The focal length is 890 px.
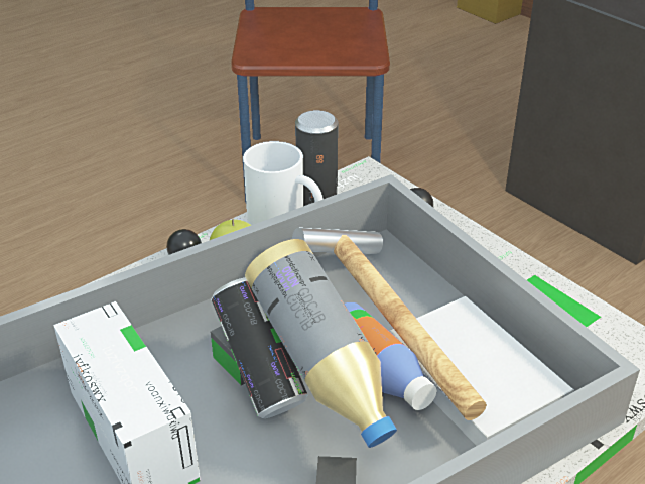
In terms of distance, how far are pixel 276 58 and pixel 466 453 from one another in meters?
1.850

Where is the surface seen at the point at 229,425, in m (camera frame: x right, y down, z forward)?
(-0.092, 0.181, 0.878)

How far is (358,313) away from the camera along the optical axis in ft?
3.058

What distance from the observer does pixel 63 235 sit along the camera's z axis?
2578 mm

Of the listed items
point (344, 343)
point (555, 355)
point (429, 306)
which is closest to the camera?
point (344, 343)

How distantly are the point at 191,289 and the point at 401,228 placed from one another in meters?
0.274

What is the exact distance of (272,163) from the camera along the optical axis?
1131mm

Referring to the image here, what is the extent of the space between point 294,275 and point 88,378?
208 mm

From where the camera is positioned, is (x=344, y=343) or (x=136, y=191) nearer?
(x=344, y=343)

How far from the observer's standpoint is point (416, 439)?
34.00 inches

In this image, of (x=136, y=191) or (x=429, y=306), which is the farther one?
(x=136, y=191)

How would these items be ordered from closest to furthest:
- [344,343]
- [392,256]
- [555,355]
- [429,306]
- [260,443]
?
[344,343] → [260,443] → [555,355] → [429,306] → [392,256]

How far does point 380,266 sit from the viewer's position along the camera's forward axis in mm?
1076

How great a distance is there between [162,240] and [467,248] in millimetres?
1683

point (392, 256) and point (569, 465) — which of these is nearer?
point (569, 465)

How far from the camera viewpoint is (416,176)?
111.09 inches

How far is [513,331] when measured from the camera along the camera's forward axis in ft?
3.186

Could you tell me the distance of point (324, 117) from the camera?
3.614 ft

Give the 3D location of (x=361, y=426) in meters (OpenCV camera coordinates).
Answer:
(0.035, 0.164, 0.791)

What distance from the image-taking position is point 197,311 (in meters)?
1.012

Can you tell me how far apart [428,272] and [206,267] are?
26.8 centimetres

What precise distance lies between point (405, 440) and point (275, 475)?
132mm

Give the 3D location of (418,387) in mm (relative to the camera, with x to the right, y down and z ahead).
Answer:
(92, 139, 848)
